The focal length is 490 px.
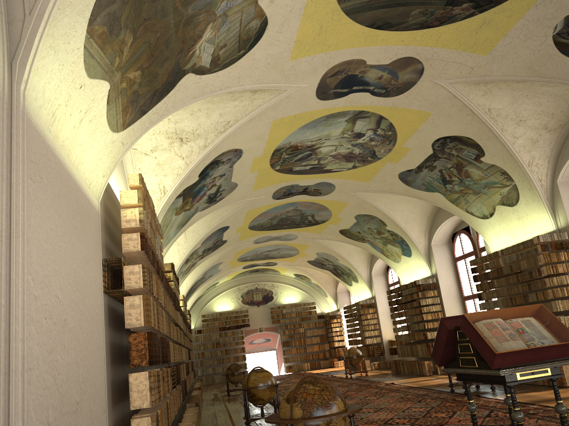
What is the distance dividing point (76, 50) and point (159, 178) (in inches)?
261

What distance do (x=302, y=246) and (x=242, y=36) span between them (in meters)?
20.7

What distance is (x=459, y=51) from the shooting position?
10304mm

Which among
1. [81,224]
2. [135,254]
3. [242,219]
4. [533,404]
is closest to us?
[81,224]

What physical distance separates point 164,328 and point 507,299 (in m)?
10.1

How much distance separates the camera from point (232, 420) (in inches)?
557

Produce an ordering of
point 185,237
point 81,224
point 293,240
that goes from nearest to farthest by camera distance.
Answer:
point 81,224
point 185,237
point 293,240

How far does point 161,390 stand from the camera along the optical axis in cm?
808

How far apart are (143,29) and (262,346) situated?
34958mm

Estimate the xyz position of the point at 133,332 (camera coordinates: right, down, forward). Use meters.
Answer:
(-3.09, 2.24, 10.06)

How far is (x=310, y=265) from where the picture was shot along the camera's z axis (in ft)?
107

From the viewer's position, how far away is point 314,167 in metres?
16.5

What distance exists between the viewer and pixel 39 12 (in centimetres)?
415

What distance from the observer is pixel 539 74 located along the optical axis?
412 inches

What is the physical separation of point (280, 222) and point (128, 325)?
16065 millimetres

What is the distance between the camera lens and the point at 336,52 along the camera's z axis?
9894 millimetres

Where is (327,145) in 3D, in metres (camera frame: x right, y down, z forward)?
(1.29, -2.32, 14.76)

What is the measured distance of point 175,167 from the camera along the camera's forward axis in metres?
11.4

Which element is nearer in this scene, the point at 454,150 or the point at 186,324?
the point at 454,150

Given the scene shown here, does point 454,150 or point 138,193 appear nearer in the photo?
point 138,193

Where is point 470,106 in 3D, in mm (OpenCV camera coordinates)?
(4591, -2872, 12169)

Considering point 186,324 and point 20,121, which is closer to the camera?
point 20,121

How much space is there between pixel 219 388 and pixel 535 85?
24187mm
